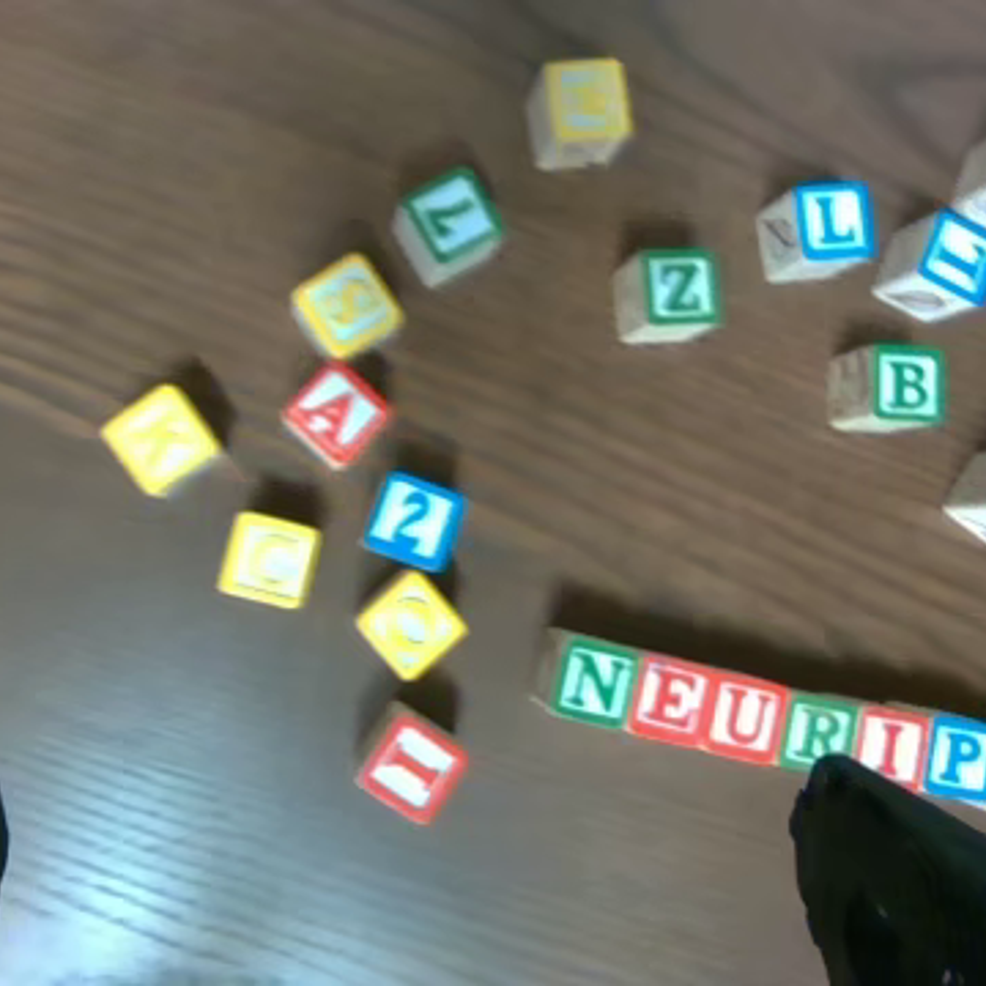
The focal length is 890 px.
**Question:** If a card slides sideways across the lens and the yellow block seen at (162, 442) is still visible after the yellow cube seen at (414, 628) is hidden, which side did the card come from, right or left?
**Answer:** right

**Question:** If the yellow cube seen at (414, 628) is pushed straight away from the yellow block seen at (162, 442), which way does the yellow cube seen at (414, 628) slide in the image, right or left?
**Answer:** right

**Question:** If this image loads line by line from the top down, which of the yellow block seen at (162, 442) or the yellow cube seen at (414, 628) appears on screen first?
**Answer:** the yellow block

